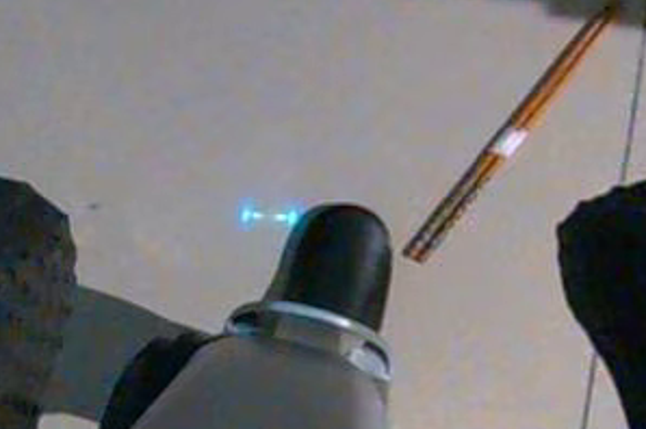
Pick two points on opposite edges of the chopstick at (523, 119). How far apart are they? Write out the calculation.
True size: about 22.5 cm
Opposite edges: (411, 258), (618, 2)
Apparent size = sqrt((618 - 411)^2 + (258 - 2)^2) = 329 px
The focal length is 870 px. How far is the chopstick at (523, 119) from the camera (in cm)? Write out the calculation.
Depth = focal length * true size / apparent size = 870 * 22.5 / 329 = 59.5 cm
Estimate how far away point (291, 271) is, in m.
0.603
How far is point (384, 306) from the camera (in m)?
0.599
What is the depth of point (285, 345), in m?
0.273
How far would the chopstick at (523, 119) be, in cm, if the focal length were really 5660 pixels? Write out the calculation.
Depth = focal length * true size / apparent size = 5660 * 22.5 / 329 = 387.1 cm
